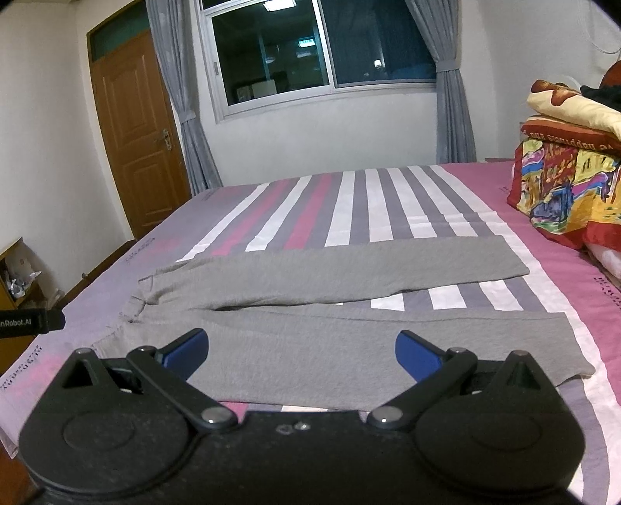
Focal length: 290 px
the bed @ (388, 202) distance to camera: 0.85 metres
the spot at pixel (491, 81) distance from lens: 1.41 metres
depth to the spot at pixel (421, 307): 0.43 metres
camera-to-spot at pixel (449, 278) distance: 0.47 metres
